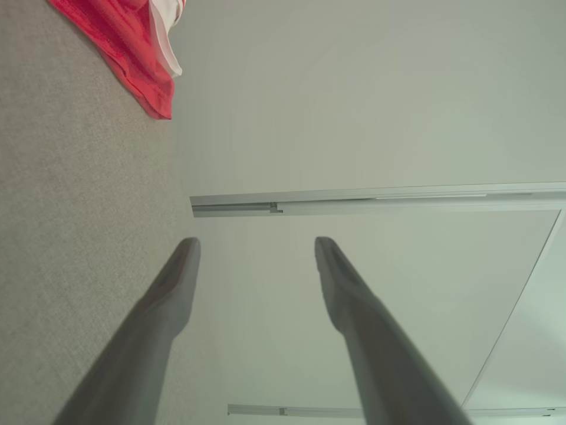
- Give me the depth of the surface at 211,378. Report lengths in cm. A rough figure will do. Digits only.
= 51
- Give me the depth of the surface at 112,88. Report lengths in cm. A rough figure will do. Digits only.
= 21
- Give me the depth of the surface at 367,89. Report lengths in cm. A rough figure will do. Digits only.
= 62
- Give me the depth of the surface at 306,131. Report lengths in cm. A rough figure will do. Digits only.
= 67
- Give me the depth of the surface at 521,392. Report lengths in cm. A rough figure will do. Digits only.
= 112
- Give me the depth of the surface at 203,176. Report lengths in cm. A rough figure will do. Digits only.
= 72
